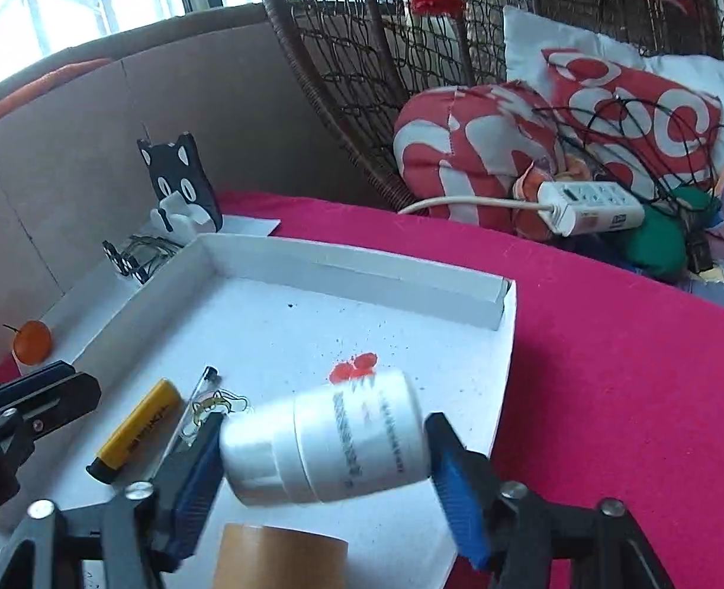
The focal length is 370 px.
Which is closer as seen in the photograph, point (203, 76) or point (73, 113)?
point (73, 113)

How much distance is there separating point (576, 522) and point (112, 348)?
0.937ft

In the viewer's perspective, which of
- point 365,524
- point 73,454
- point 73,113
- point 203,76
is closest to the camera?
point 365,524

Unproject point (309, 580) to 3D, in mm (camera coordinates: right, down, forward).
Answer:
(-15, 97, 96)

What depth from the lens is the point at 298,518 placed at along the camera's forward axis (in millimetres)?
153

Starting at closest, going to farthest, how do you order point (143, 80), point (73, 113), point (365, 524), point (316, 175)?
point (365, 524) < point (73, 113) < point (143, 80) < point (316, 175)

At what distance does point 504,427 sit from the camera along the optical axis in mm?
178

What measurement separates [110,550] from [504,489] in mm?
86

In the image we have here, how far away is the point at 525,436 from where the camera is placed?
172 mm

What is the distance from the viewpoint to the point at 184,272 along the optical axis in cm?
28.1

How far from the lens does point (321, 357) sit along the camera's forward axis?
0.755 ft

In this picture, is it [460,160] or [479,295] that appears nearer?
[479,295]

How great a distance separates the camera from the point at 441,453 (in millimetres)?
89

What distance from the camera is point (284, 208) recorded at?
1.273ft

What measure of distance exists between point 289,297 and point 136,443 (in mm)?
154

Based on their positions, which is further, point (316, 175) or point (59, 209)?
point (316, 175)

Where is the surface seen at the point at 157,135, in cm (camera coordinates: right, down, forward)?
(-26.3, -21.7, 39.6)

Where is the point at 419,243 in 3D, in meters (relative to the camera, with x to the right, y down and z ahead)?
(0.050, -0.044, 0.313)

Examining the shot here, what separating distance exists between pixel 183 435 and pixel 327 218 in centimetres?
24.6

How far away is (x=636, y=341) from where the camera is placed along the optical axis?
20.4 cm

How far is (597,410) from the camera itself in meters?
0.174

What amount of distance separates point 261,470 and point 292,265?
0.657 feet

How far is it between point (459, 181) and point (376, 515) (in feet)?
0.940
